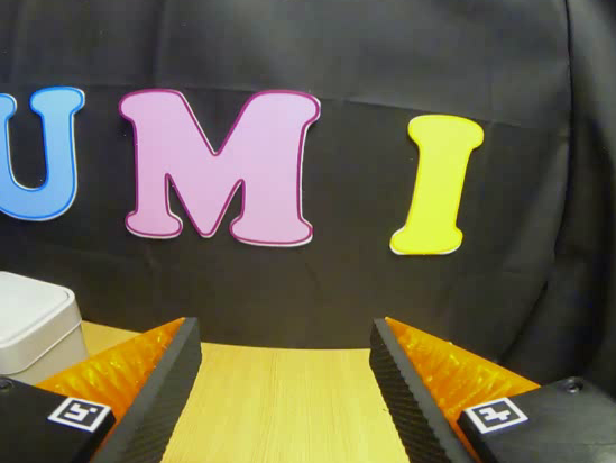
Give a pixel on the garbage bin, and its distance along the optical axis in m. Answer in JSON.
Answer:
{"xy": [5, 326], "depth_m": 0.284}

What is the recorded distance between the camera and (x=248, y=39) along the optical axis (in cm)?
44.8

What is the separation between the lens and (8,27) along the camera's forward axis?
0.403m

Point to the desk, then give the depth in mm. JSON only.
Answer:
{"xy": [281, 454], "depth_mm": 415}

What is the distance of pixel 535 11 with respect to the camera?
0.436 m

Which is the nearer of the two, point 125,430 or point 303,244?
point 125,430

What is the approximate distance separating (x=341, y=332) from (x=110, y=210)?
1.552 feet

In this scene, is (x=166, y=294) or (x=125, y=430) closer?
(x=125, y=430)

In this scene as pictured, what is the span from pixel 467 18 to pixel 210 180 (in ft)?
1.684

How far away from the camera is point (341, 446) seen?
434 mm

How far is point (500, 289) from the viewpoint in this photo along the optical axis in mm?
610

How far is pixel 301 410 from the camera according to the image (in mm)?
511

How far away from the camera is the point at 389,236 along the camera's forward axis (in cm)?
56.8

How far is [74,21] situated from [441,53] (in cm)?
62.0

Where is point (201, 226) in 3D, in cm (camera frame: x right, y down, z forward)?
(-16.8, -0.7, 55.2)

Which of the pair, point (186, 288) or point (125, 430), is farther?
point (186, 288)

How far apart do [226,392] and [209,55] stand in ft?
2.001

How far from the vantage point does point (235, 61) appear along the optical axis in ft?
1.509

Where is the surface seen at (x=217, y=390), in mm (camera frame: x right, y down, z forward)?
(-143, 311, 544)
